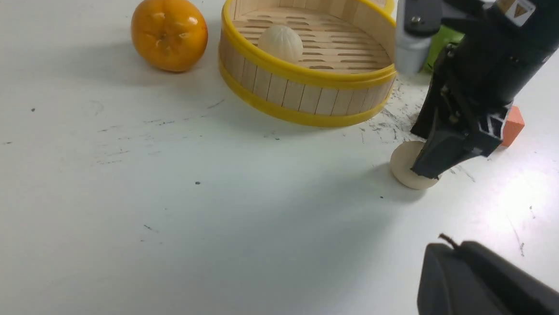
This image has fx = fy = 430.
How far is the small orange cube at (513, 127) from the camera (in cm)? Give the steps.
Real span ≈ 4.5 cm
Edges: (507, 146), (519, 110)
Apparent span = √((519 − 507)² + (146 − 110)²) = 38 px
Depth = focal length × real span ÷ apparent span = 430 × 4.5 ÷ 38 = 50.9 cm
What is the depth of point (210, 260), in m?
0.342
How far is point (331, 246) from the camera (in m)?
0.373
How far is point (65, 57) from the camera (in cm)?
48.5
